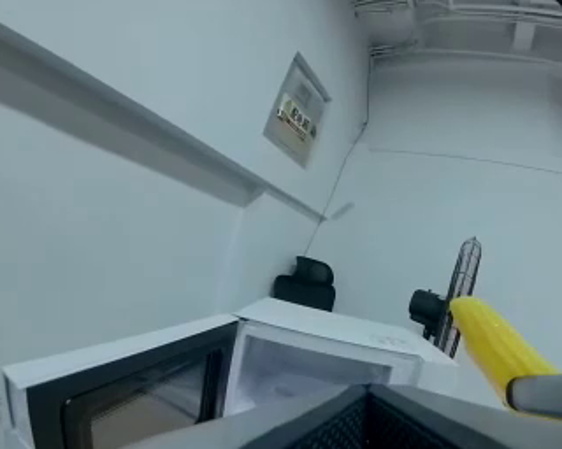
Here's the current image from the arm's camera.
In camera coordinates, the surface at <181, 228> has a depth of 1289 mm.
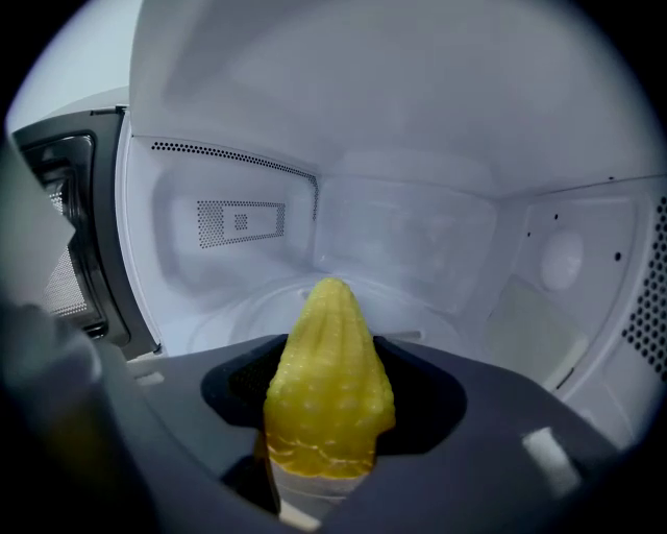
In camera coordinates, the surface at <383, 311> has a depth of 202 mm.
